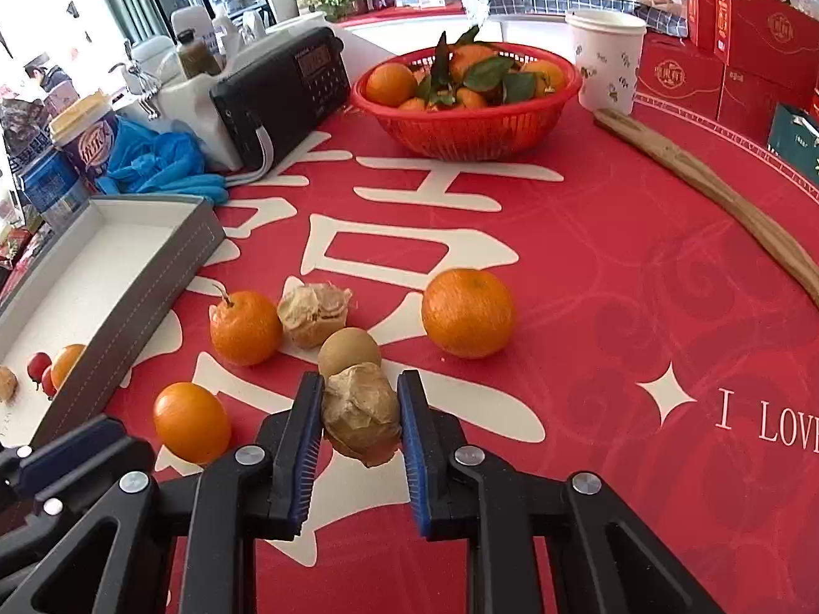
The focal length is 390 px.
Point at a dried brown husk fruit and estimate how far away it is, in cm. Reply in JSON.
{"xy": [361, 412], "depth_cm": 10.2}
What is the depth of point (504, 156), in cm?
23.4
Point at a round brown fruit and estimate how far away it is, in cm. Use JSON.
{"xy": [349, 350], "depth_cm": 14.7}
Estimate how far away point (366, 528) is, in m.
0.119
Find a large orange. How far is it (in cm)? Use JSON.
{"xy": [468, 312], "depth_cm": 13.4}
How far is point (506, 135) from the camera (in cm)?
21.1
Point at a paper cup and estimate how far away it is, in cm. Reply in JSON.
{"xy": [607, 60], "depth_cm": 21.4}
